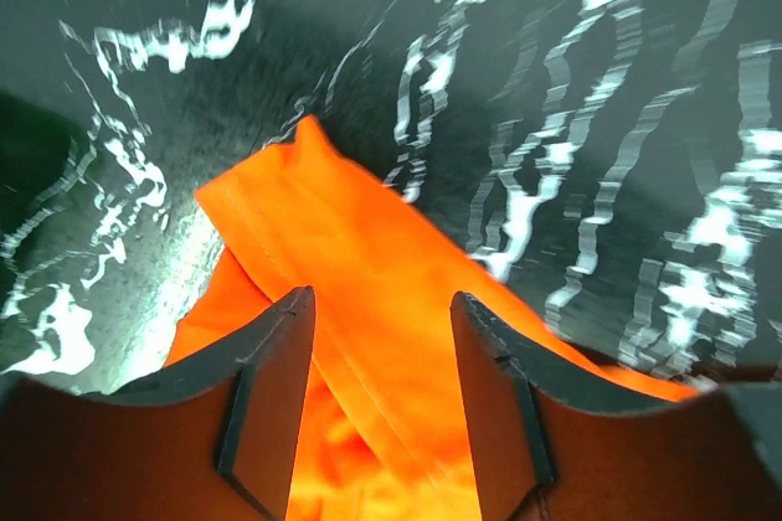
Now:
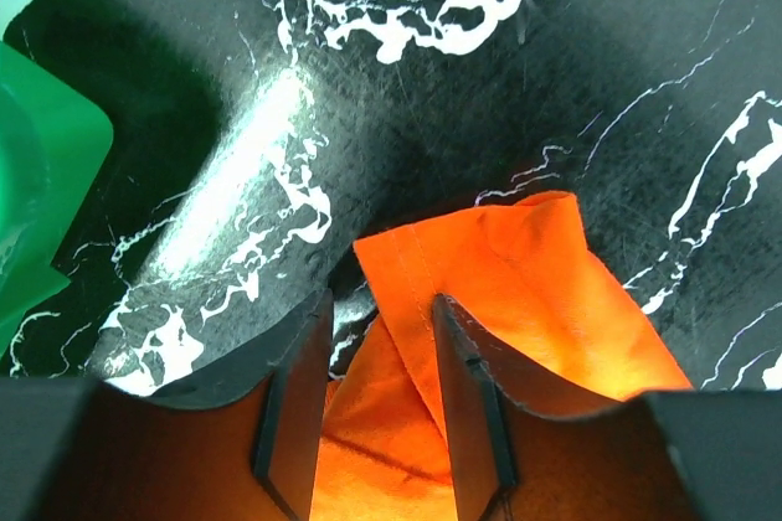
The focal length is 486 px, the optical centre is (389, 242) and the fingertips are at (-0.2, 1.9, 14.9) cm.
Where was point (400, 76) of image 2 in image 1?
[188, 77]
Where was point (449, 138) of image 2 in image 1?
[232, 109]
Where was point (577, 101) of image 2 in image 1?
[307, 67]
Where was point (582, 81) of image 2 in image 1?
[306, 54]
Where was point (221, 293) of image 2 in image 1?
[96, 263]
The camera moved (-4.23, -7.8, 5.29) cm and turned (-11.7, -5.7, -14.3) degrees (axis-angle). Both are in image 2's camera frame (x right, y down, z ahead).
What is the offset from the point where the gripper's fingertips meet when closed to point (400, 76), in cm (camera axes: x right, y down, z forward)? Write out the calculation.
Match in image 1: (188, 77)
Lens distortion: small
Corrected for the turn = (188, 77) rotated by (11.7, 5.7, 14.3) degrees = (287, -79)
Shift in y = -79 − 76 = -155 px
Pixels from centre = -79 − 242 = -321 px
Depth = (focal length × move down − pixels from centre × move ahead) ÷ shift = (486 × (-7.8) − (-321) × 5.29) ÷ (-155) = (-3790.8 − (-1698.09)) ÷ (-155) = -2092.71 ÷ (-155) = 13.5 cm
Right of the camera = (x − centre x) × depth ÷ focal length = (400 − 389) × 13.5 ÷ 486 = 0.3 cm
Down from the camera = (y − centre y) × depth ÷ focal length = (76 − 242) × 13.5 ÷ 486 = -4.6 cm
From the fingertips = (right, down, depth) − fingertips = (0.3, -4.6, 13.5) − (-0.2, 1.9, 14.9) = (0.5, -6.5, -1.4) cm
Would closing now pinch that exact spot? no
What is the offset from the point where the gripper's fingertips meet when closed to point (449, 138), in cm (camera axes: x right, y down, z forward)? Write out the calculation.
Match in image 1: (232, 109)
Lens distortion: small
Corrected for the turn = (232, 109) rotated by (11.7, 5.7, 14.3) degrees = (325, -32)
Shift in y = -32 − 138 = -170 px
Pixels from centre = -32 − 242 = -274 px
Depth = (focal length × move down − pixels from centre × move ahead) ÷ shift = (486 × (-7.8) − (-274) × 5.29) ÷ (-170) = (-3790.8 − (-1449.46)) ÷ (-170) = -2341.34 ÷ (-170) = 13.8 cm
Right of the camera = (x − centre x) × depth ÷ focal length = (449 − 389) × 13.8 ÷ 486 = 1.7 cm
Down from the camera = (y − centre y) × depth ÷ focal length = (138 − 242) × 13.8 ÷ 486 = -3.0 cm
From the fingertips = (right, down, depth) − fingertips = (1.7, -3.0, 13.8) − (-0.2, 1.9, 14.9) = (1.9, -4.9, -1.1) cm
Would closing now pinch that exact spot? no
